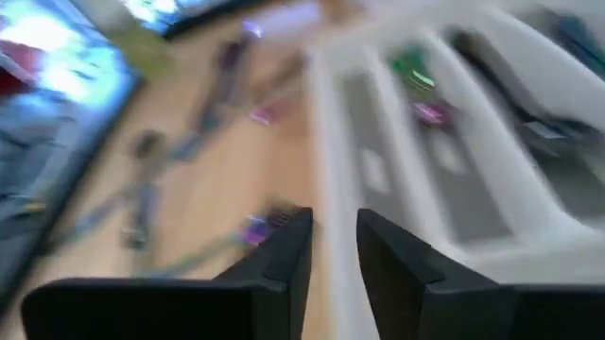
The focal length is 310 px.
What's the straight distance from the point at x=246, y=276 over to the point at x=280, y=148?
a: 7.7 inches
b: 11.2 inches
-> b
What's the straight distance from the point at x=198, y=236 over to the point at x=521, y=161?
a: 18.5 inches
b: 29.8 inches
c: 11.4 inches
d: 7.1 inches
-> c
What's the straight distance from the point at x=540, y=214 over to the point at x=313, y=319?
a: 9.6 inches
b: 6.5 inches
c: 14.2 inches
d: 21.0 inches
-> b
